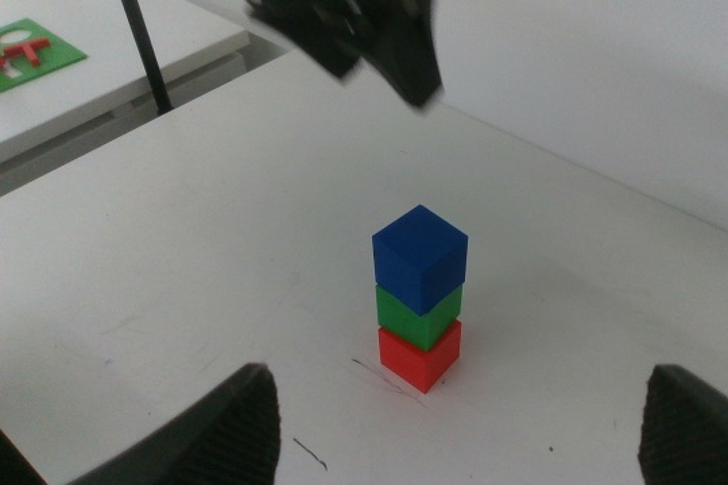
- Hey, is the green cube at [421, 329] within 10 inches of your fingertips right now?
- no
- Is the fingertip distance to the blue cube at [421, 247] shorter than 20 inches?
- yes
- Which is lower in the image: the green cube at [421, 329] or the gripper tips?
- the gripper tips
